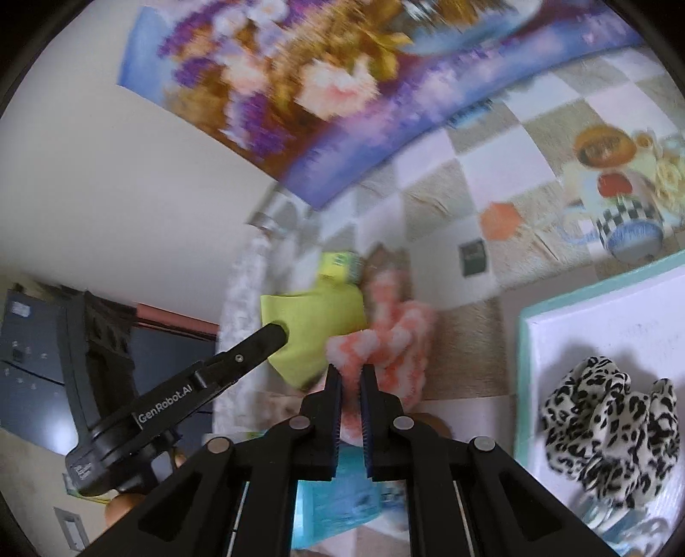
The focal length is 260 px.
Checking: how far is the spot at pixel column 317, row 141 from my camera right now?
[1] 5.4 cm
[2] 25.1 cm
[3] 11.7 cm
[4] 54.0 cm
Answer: [2]
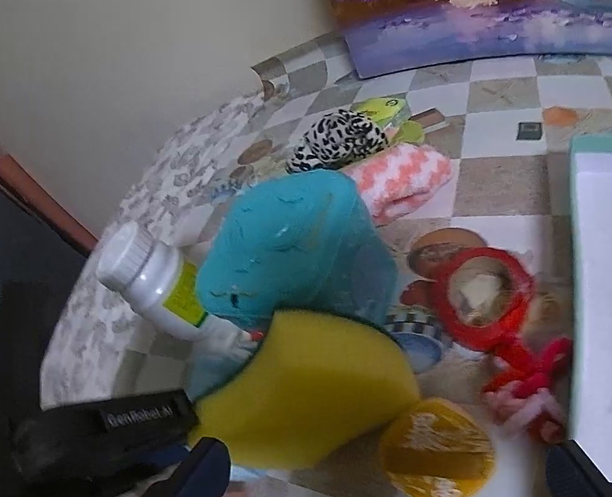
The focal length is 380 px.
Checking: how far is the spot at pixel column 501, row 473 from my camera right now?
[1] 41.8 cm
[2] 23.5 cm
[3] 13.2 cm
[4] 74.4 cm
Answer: [3]
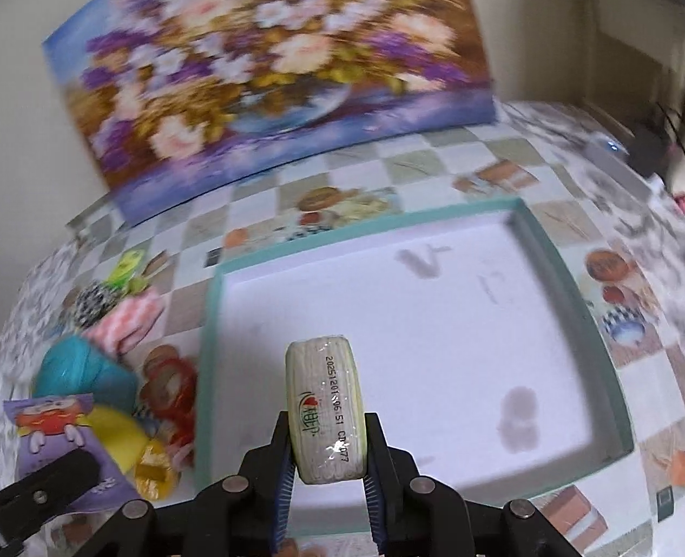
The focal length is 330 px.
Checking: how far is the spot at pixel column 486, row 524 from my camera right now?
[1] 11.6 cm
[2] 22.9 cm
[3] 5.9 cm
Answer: [3]
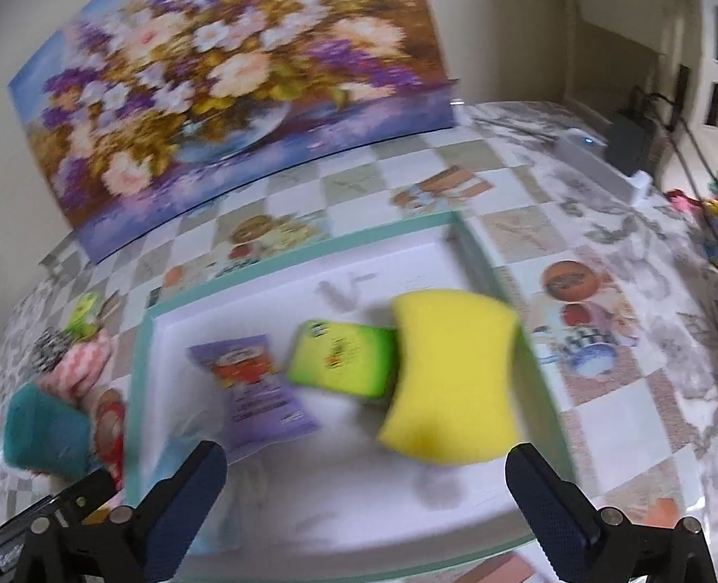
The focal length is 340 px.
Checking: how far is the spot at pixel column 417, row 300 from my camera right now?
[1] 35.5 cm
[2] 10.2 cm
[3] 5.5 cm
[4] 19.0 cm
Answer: [4]
